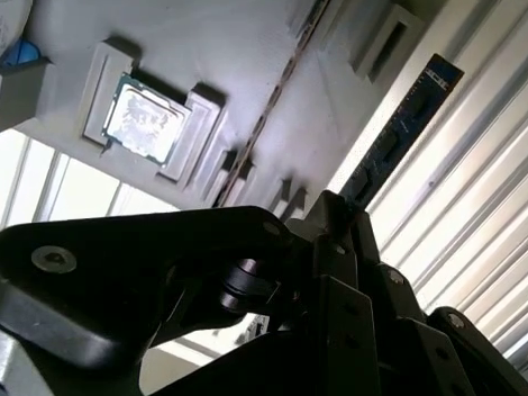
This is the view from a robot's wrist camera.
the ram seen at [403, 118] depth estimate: 13.8 centimeters
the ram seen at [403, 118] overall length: 5.2 centimeters
